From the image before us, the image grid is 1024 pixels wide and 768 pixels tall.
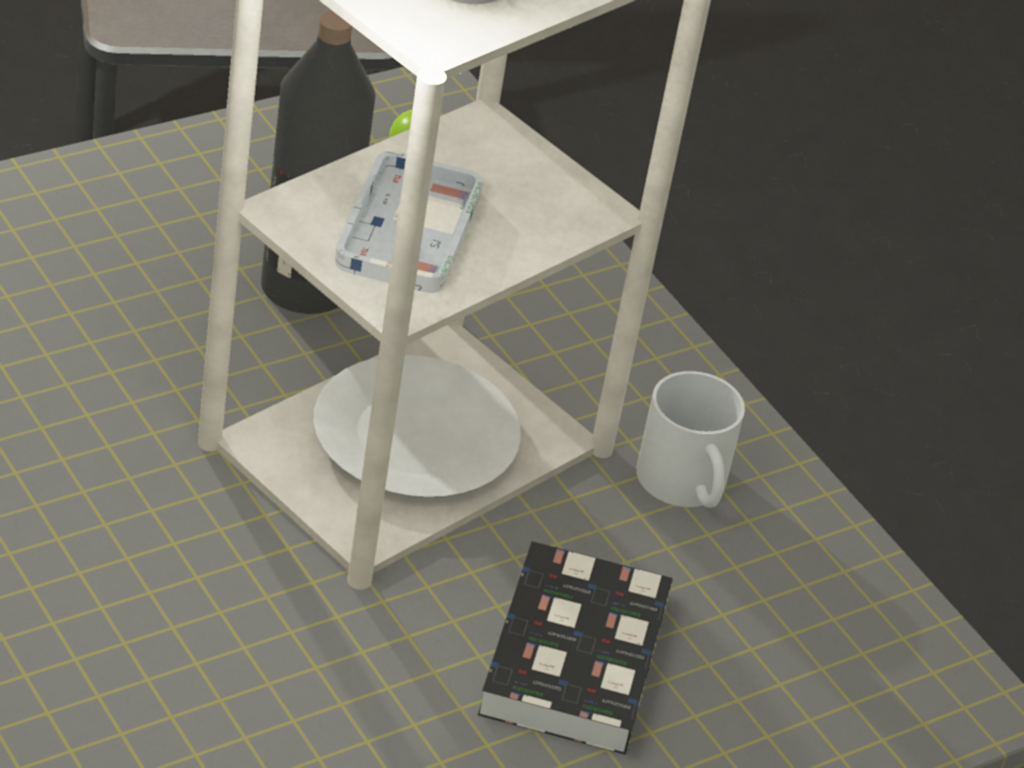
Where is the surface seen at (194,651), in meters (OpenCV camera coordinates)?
(-0.267, 0.225, 2.425)

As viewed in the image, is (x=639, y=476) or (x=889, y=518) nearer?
(x=639, y=476)

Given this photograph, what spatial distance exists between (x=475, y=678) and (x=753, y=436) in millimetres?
432

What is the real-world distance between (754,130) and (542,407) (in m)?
2.098

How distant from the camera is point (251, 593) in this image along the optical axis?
2484 millimetres

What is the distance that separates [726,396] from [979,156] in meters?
2.221

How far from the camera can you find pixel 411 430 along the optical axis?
2.647m

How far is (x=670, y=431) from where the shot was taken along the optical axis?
8.499 feet

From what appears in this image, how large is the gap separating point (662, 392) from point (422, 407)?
22.4 centimetres

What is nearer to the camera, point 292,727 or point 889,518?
point 292,727

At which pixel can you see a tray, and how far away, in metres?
(380, 217), 2.447 metres

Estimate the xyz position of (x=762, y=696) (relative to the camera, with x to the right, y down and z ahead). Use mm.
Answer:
(215, 269, 2475)

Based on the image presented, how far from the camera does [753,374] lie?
425.6 cm

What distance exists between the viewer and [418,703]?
7.923 ft

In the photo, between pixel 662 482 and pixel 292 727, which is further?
pixel 662 482

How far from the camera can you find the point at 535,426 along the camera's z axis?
8.794ft

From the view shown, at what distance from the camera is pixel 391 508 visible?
2572mm

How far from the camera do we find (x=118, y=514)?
8.312 ft

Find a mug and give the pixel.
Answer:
(690, 439)
